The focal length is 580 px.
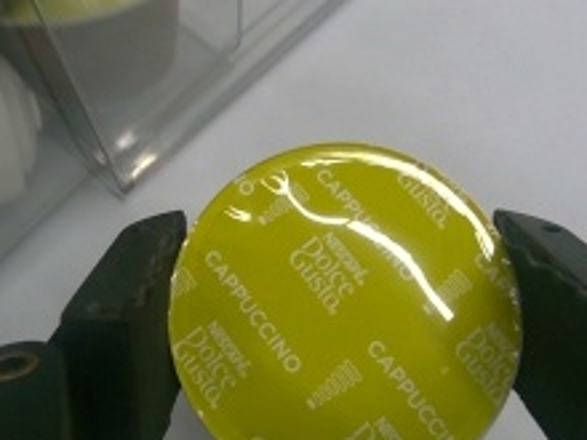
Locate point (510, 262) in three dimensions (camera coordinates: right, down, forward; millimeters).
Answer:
(34, 7, 90)

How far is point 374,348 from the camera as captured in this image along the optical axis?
3.34 inches

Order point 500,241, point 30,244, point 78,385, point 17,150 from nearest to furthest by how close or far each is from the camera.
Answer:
1. point 78,385
2. point 500,241
3. point 17,150
4. point 30,244

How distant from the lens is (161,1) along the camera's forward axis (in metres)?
0.123

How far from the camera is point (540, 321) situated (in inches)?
3.26

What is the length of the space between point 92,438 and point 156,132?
101 mm

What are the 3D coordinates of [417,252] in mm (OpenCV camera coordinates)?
(19, 5, 88)

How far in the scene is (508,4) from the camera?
0.617 ft

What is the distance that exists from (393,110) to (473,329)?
9.6cm

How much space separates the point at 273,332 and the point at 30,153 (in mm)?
74

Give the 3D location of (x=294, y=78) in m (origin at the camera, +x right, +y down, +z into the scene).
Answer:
(0.000, -0.042, 0.171)

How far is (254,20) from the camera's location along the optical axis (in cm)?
17.4

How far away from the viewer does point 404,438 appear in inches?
3.27

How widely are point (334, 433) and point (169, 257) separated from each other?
0.036 metres

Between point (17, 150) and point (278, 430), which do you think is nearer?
point (278, 430)

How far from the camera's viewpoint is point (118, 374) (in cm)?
7.0

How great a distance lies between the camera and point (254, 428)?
84mm

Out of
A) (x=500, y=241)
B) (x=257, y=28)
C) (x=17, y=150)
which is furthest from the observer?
(x=257, y=28)

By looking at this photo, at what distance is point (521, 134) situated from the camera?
171 mm

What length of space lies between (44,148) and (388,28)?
0.353ft

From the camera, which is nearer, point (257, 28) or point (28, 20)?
point (28, 20)

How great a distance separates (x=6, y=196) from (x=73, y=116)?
2.3cm

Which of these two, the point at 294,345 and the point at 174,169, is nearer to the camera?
the point at 294,345
